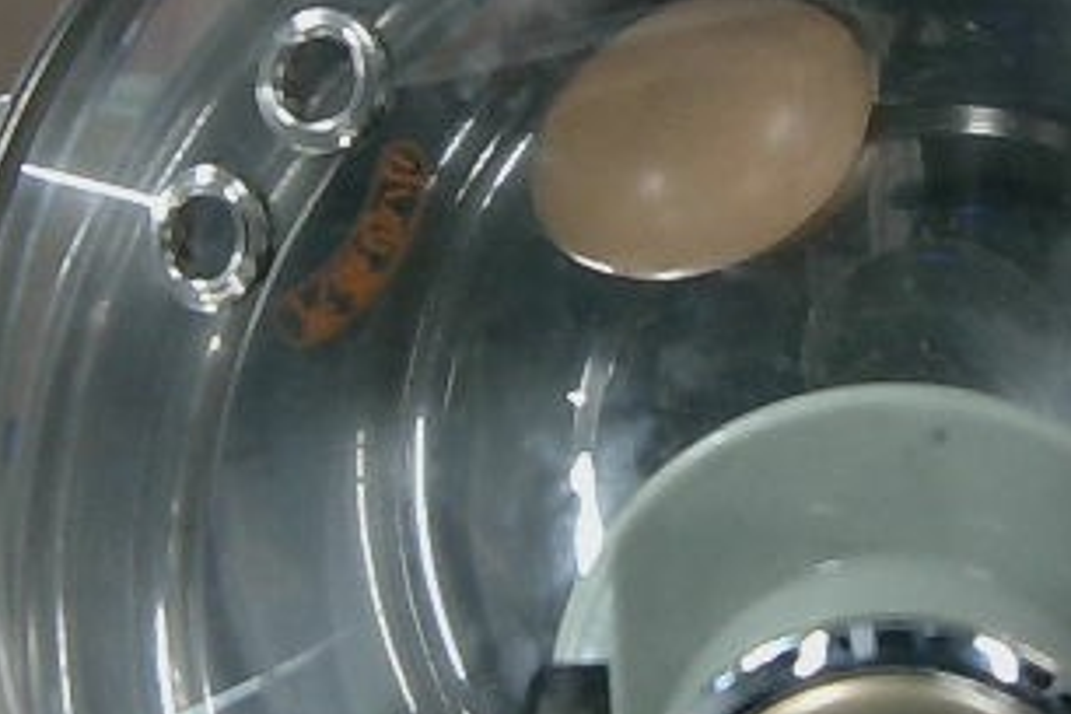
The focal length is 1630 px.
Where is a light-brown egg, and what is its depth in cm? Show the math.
Location: (705, 134)
Edge pixels: (579, 260), (827, 12)
Size in pixels = √((827 − 579)² + (260 − 12)²) = 351 px
Physical size ≈ 5.3 cm
Depth = focal length × physical size / size in pixels = 1630 × 5.3 / 351 = 24.6 cm
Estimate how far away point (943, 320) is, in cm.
25.0
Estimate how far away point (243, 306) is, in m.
0.217
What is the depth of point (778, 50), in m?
0.234
